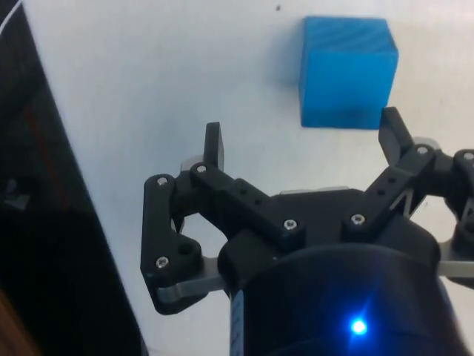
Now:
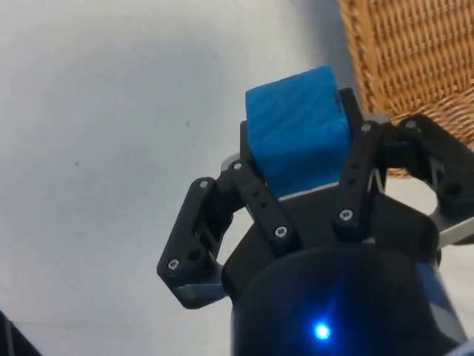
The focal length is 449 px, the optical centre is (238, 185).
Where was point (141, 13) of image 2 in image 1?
[443, 90]
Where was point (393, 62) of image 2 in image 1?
out of view
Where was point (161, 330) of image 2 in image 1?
out of view
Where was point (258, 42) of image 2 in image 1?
out of view
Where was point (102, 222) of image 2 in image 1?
hidden
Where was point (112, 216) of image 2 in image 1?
hidden
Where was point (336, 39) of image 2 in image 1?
out of view
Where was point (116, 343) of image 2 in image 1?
out of view
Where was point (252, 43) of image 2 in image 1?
out of view
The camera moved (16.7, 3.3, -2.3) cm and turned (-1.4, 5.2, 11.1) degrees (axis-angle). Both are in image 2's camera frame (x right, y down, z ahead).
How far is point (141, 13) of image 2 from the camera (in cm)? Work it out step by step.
In image 1: (443, 90)
Lens distortion: small
Corrected for the turn = (443, 90) rotated by (1.4, -5.2, -11.1) degrees = (375, 49)
Disparity in x = 375 − 141 = 234 px
Pixels from centre = 375 − 238 = 137 px
Depth = (focal length × move right − pixels from centre × move ahead) / disparity = (449 × 16.7 − 137 × (-2.3)) / 234 = (7498.3 − (-315.1)) / 234 = 7813.4 / 234 = 33.4 cm
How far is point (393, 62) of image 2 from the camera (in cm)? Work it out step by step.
In image 1: out of view, so can't triangulate
Depth by eye ≈ 37.1 cm
